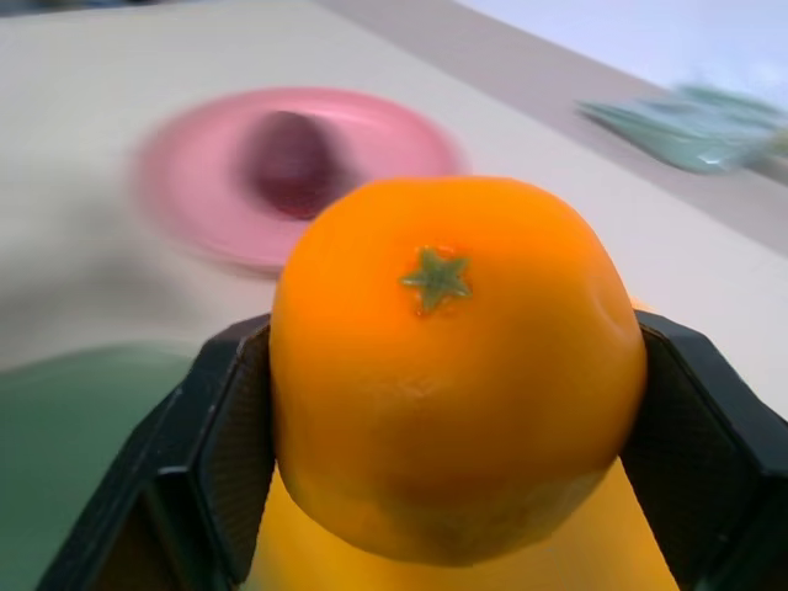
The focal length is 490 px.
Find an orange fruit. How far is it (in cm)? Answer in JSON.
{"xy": [458, 351], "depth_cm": 6.5}
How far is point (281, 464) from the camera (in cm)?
7.9
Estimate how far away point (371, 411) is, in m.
0.065
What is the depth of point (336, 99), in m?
0.361
